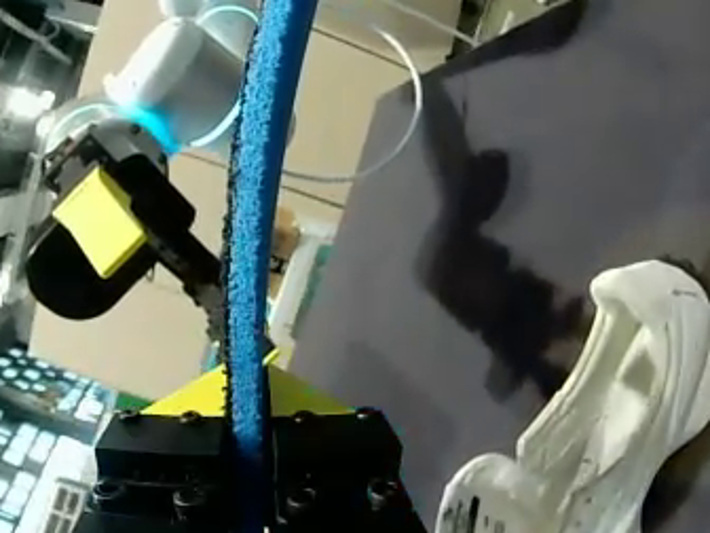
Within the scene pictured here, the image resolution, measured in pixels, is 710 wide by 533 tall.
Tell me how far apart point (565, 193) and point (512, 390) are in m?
0.194

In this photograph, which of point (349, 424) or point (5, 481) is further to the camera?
point (5, 481)

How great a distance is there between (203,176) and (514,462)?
6.877 feet

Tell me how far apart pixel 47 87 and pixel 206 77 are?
8.026 metres

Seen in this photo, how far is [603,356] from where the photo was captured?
23.1 cm

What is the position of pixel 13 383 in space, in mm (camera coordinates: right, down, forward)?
(-5557, 2286, 5804)

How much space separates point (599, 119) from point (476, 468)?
0.337 meters

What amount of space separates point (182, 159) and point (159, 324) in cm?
92.8

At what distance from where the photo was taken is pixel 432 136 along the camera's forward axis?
72.6cm

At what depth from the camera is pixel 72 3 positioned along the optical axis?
5098 millimetres

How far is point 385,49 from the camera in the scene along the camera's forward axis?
7.015 feet

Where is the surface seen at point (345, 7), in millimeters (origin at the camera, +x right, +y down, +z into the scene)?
(5, -1318, 2037)

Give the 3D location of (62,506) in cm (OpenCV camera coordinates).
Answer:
(-179.9, 173.5, 222.9)

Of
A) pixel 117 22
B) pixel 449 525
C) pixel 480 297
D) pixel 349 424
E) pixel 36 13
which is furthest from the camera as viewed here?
pixel 36 13

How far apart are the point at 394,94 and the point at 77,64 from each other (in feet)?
24.943

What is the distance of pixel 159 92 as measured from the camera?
34.0 centimetres

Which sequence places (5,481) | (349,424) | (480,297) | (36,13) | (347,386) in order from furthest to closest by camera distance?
(36,13) > (5,481) > (347,386) > (480,297) > (349,424)

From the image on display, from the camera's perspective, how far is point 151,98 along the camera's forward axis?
341 mm

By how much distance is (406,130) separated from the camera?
0.836m

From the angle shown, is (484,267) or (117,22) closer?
(484,267)

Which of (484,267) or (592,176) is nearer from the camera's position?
(592,176)

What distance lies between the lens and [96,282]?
0.231 m

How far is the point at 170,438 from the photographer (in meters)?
0.074
